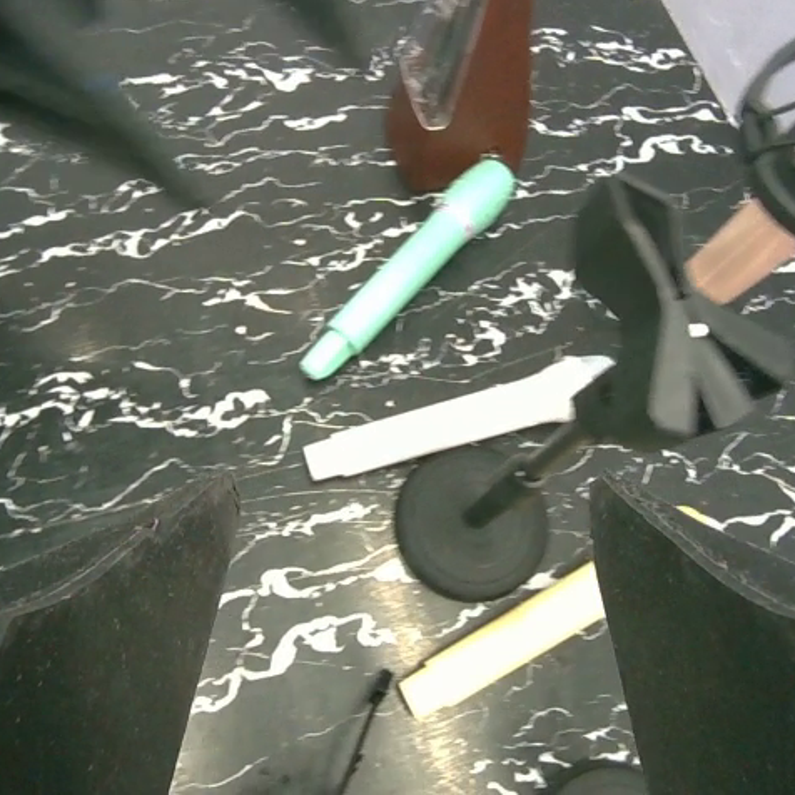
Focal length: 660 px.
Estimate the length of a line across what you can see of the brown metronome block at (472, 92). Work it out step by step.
Real size ≈ 11.3 cm
Edge pixels: (394, 90), (531, 94)
Size in the image = sqrt((531 - 394)^2 + (94 - 90)^2) = 137 px
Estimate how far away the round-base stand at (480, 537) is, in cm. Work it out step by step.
Real size ≈ 10.7 cm
Edge pixels: (415, 469), (522, 581)
Size in the image = sqrt((522 - 415)^2 + (581 - 469)^2) = 155 px
Distance = focal length * real size / size in the image = 660 * 10.7 / 155 = 45.6 cm
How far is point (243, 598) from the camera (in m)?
0.429
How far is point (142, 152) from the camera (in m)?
0.201
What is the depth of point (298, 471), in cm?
46.4
